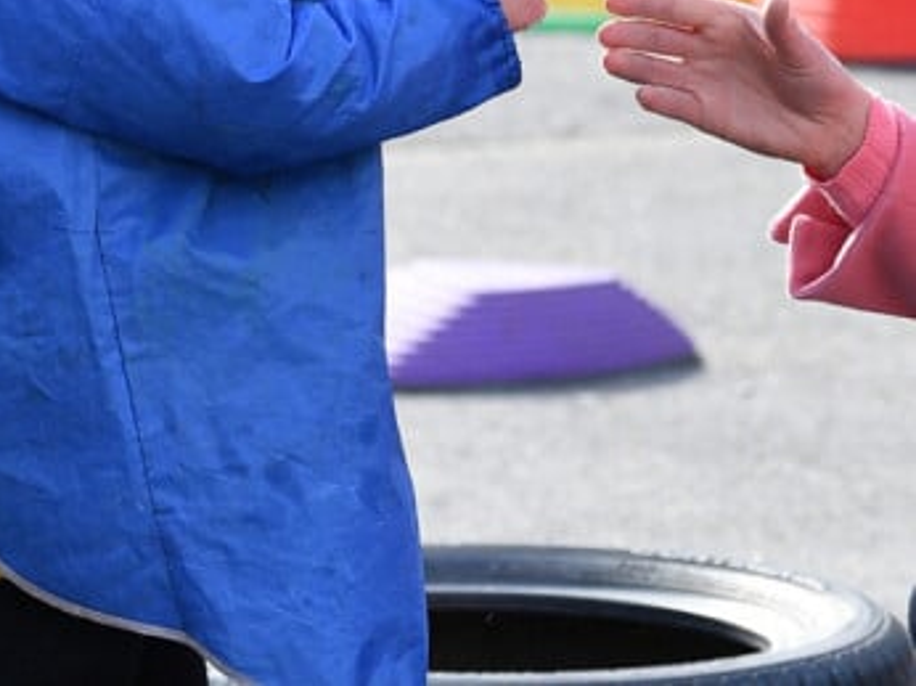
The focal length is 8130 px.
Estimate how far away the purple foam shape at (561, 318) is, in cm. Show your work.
Endpoints: (386, 337), (692, 339)
Actual span ~ 38.9 cm
Span in pixels = sqrt((692 - 386)**2 + (339 - 337)**2) = 306 px
Distance from the camera = focal length * actual span / span in pixels = 8130 * 38.9 / 306 = 1033.5 cm
